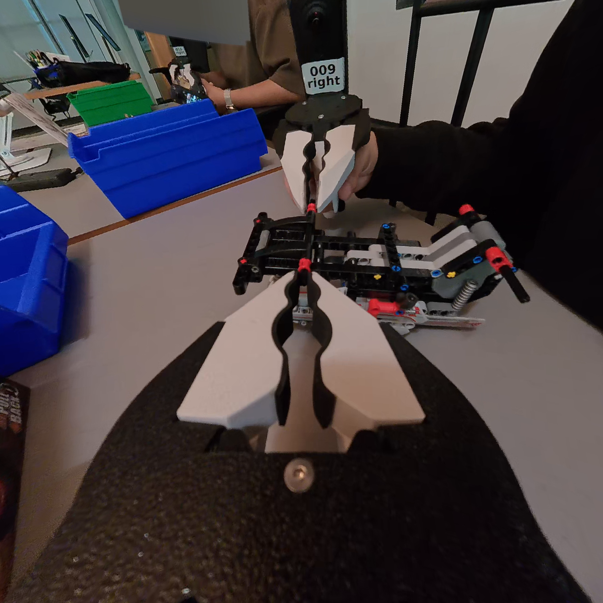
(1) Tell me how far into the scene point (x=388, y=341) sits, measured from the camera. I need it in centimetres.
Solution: About 9 cm.
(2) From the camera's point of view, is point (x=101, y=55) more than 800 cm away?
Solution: Nope.
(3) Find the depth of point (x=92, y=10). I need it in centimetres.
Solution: About 452 cm.
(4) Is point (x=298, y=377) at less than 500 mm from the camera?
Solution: Yep.
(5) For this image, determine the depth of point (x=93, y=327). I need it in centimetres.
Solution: About 27 cm.
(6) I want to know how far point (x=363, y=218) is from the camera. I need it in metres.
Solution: About 0.35 m.
